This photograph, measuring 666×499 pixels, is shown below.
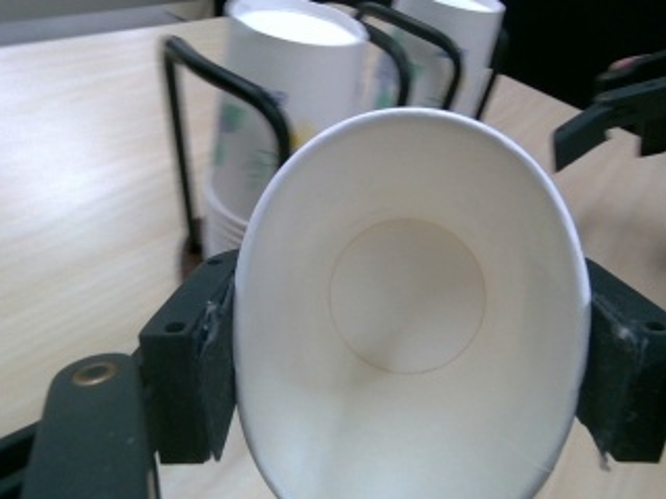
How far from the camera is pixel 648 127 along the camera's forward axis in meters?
0.259

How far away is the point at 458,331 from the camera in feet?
0.338

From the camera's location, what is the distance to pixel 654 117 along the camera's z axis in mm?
246

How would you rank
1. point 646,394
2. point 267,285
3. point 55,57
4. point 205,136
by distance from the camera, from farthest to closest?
point 55,57 > point 205,136 > point 267,285 > point 646,394

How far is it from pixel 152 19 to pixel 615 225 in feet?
4.637

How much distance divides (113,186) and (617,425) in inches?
11.69

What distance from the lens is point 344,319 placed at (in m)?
0.109

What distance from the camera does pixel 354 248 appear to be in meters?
0.102

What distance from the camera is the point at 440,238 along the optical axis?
0.099m

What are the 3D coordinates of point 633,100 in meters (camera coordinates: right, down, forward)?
(0.167, -0.083, 0.243)

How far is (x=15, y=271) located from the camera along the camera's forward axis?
0.762 feet

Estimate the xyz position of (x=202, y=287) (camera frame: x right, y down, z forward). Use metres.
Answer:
(-0.023, 0.007, 0.082)

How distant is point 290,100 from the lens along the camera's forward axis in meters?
0.165

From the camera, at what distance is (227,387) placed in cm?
8.1

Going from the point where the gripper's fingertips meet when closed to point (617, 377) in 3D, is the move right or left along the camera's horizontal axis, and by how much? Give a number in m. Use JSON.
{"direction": "right", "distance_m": 0.031}

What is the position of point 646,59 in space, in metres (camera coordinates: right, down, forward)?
(0.185, -0.113, 0.258)

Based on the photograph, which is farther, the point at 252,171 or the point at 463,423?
the point at 252,171

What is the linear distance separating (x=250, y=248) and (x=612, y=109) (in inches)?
9.91

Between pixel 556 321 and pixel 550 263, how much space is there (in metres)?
0.011

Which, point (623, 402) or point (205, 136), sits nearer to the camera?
point (623, 402)

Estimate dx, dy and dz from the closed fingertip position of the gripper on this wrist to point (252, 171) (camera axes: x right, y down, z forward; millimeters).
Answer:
(-46, -39, 72)

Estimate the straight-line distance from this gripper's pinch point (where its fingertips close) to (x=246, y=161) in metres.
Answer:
0.096

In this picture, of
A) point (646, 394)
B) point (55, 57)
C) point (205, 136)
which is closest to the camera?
point (646, 394)

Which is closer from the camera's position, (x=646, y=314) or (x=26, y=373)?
(x=646, y=314)

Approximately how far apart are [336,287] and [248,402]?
35mm

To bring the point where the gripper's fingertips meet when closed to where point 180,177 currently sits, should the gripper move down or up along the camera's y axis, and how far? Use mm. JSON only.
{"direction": "up", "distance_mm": 42}

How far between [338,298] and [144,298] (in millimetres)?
159
